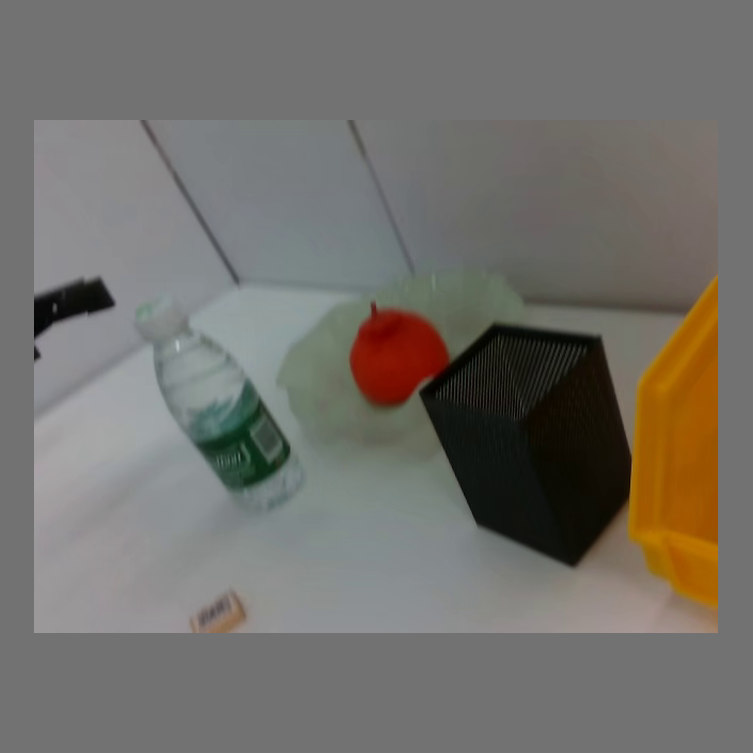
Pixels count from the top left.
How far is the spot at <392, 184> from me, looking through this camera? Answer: Its depth is about 637 mm.
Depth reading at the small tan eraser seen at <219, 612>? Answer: Roughly 416 mm from the viewpoint.
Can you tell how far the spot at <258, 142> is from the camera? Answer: It's roughly 742 mm from the lens.
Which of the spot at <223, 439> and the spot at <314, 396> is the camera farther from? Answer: Farther: the spot at <314, 396>
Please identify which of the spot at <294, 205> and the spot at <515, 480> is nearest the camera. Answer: The spot at <515, 480> is nearer.
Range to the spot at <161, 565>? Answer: Roughly 501 mm.
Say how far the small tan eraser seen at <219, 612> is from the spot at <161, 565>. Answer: They're about 107 mm apart.
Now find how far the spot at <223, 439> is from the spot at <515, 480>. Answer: They're about 221 mm apart.
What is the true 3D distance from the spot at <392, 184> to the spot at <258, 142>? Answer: Somewhere around 200 mm.
